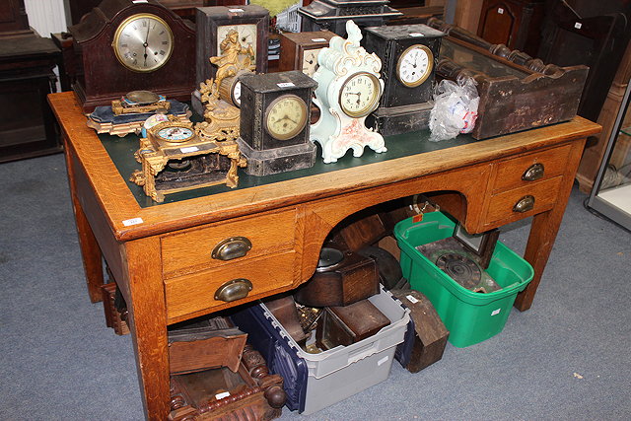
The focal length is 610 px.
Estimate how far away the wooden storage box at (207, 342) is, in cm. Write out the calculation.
Opposite edges: (168, 344), (246, 344)
Real span ≈ 28.9 cm
Span in the image = 246 - 168 = 78 px
Distance = focal length × real span / span in the image = 610 × 28.9 / 78 = 226.0 cm
